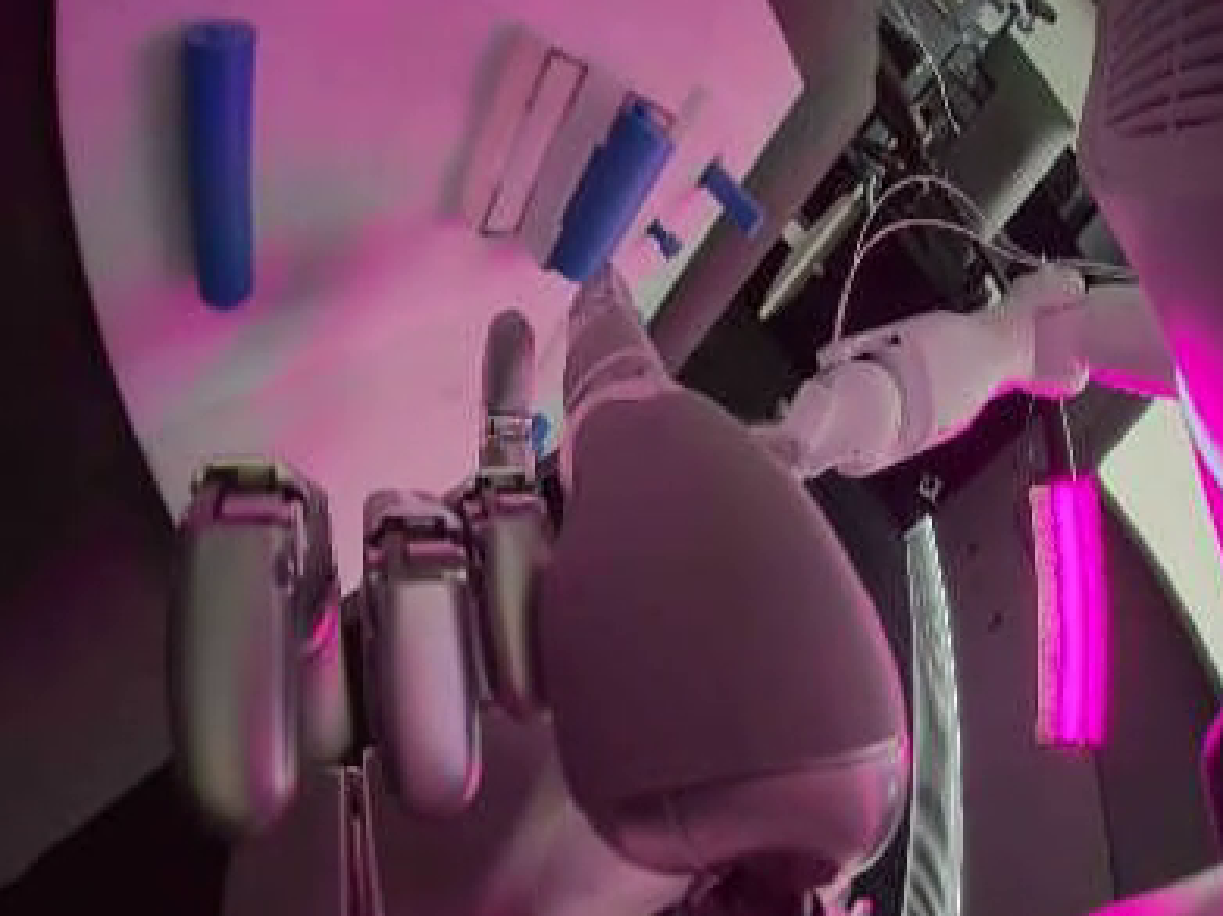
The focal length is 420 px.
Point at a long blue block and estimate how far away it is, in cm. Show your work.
Position in the image: (611, 182)
Opposite edges: (583, 175), (640, 208)
Apparent span = sqrt((640 - 583)^2 + (208 - 175)^2) = 66 px
Actual span ≈ 2.4 cm
Distance = focal length * actual span / apparent span = 420 * 2.4 / 66 = 15.3 cm
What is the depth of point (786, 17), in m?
0.174
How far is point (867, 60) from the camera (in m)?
0.323
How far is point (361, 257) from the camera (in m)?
0.117
